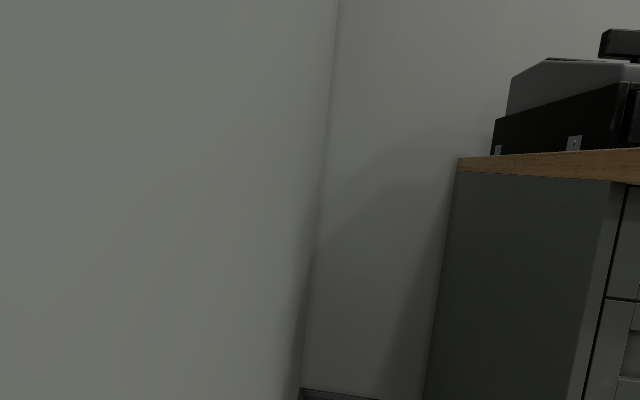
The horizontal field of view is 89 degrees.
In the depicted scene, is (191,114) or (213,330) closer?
(191,114)

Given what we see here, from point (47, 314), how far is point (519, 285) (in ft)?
2.13

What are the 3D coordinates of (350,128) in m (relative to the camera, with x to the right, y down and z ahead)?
(0.092, -0.217, 0.986)

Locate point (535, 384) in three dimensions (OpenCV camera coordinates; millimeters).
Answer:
(329, 282, 496)

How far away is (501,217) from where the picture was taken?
0.66 meters

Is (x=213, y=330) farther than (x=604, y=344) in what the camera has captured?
No

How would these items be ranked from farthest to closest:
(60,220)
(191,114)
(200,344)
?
(200,344) > (191,114) > (60,220)

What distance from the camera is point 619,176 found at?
1.261ft

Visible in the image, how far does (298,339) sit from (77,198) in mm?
844

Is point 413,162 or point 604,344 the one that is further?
point 413,162

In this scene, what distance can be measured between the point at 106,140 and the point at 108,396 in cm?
9.6

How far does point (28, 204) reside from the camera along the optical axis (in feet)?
0.28

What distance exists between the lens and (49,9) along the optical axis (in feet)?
0.28

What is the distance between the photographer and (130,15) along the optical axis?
113mm

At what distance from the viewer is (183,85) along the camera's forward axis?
153mm

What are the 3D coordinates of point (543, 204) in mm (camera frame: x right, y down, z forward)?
(361, 7, 525)

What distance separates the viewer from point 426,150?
0.97 m

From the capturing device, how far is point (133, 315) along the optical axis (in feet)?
0.44

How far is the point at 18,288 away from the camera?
0.275 feet

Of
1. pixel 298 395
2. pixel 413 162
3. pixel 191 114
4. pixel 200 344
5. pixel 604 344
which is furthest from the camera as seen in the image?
pixel 298 395

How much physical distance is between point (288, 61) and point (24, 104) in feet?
1.06

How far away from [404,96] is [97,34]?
3.128 ft

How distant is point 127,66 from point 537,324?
2.017 feet
